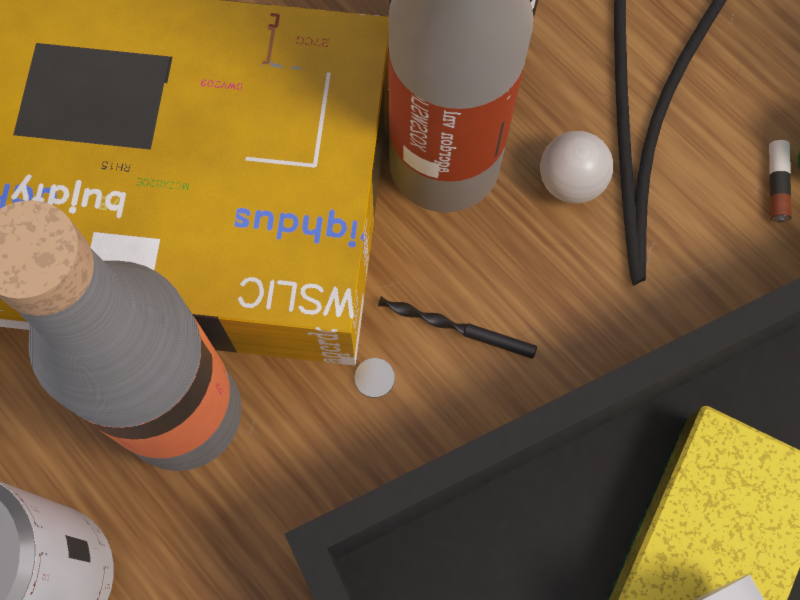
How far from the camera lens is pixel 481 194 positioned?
0.543 metres

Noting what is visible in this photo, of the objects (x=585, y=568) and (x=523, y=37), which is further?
(x=585, y=568)

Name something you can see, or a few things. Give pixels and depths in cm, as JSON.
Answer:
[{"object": "bottle", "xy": [115, 342], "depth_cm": 34.7}, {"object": "battery", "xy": [780, 181], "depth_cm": 54.5}]

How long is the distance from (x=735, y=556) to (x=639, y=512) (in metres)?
0.052

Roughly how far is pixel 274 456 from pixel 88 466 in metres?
0.091

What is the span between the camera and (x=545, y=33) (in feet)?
1.914

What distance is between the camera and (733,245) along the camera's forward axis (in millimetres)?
545

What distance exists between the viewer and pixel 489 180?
0.534m

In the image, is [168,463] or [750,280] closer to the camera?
[168,463]

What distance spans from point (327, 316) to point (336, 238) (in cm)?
3.8

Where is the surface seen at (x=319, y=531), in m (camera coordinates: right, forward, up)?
(-0.033, 0.425, -0.095)

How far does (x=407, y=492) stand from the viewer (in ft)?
1.412

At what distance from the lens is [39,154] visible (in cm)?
49.1

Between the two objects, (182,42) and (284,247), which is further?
(182,42)

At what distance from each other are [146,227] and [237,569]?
0.168 meters

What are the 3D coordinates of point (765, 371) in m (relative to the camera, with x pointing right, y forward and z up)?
(0.185, 0.521, -0.036)

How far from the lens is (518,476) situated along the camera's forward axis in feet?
1.655

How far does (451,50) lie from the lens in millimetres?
406
